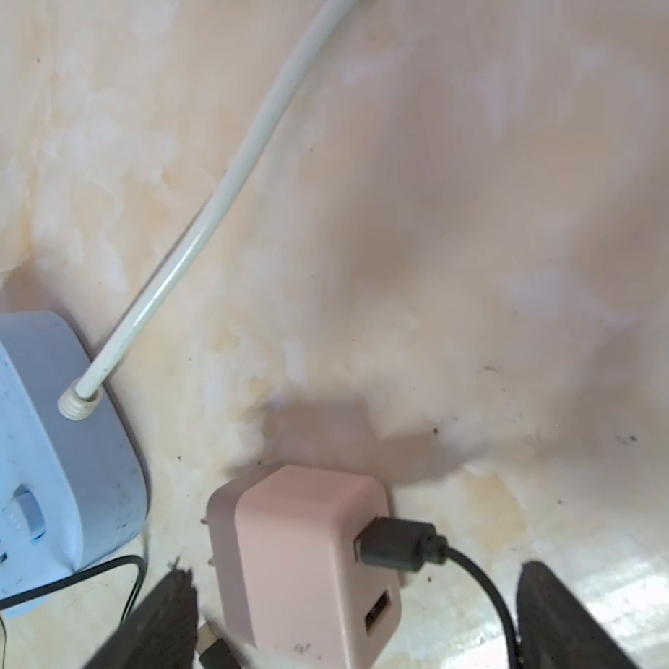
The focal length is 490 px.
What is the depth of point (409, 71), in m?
0.118
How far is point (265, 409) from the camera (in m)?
0.156
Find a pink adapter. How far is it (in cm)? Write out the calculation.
Pixel: (305, 561)
Endpoints: (208, 529), (400, 589)
Span in the image = √((400 − 208)² + (589 − 529)²) = 201 px
Actual span ≈ 5.5 cm
Depth = focal length × actual span / span in the image = 490 × 5.5 / 201 = 13.4 cm
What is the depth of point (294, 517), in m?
0.122
